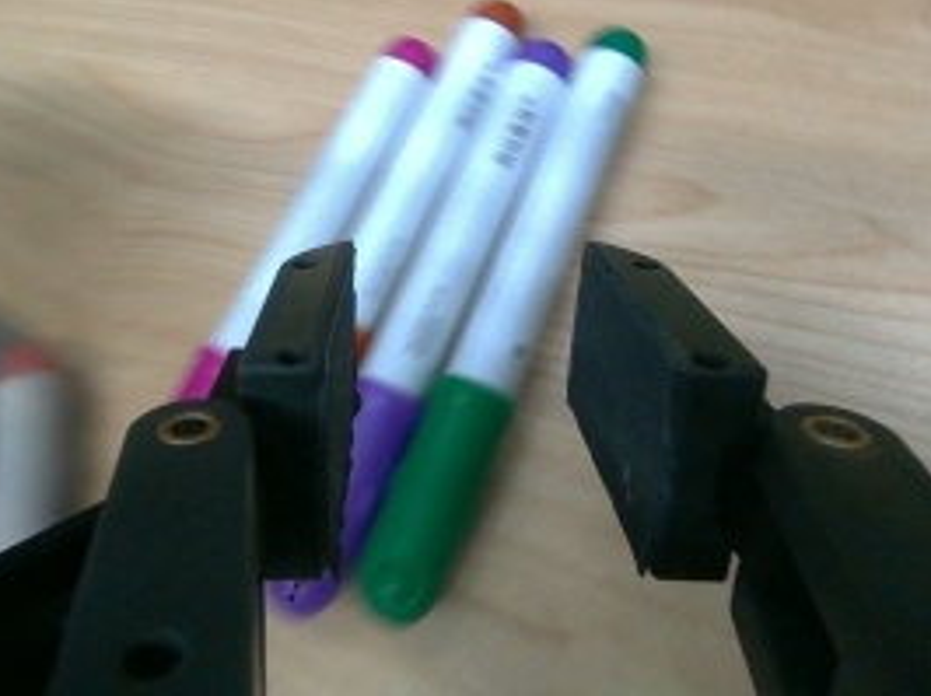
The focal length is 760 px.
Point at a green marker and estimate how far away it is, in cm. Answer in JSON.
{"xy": [435, 494], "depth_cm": 14.2}
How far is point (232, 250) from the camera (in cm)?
19.4
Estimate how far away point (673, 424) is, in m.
0.074
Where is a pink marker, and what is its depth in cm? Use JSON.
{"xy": [383, 106], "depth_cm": 18.0}
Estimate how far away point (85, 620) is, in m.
0.051
